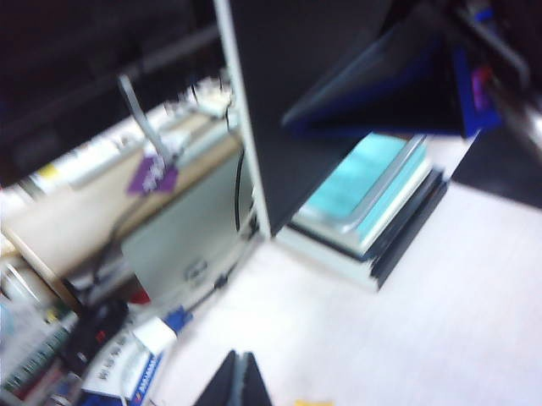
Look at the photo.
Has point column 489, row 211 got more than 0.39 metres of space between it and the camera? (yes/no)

Yes.

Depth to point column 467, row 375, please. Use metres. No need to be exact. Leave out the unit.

0.51

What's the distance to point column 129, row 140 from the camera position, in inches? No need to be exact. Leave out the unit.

31

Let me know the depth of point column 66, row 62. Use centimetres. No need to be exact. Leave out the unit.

54

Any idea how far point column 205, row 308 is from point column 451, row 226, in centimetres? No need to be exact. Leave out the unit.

46

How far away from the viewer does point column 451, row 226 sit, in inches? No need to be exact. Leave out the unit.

28

